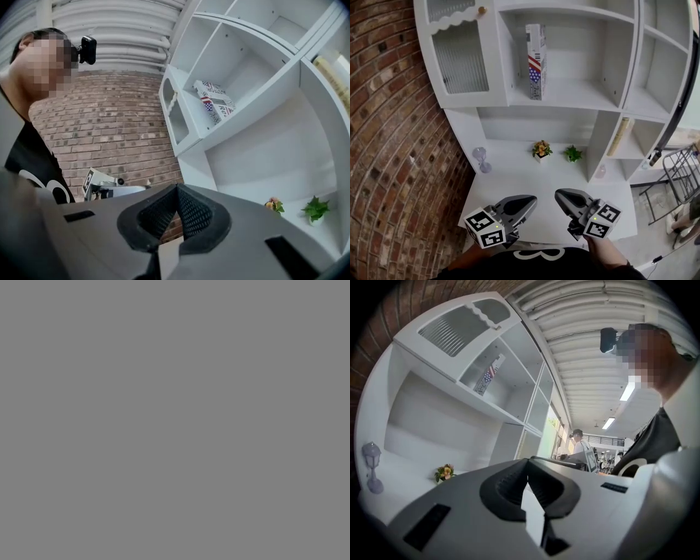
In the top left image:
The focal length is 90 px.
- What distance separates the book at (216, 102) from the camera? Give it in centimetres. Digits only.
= 36
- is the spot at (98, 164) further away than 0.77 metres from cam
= No
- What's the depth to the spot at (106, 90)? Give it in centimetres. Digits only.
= 77
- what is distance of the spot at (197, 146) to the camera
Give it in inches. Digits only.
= 19
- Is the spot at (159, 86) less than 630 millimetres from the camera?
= No
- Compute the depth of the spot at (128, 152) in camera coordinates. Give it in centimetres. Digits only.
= 63
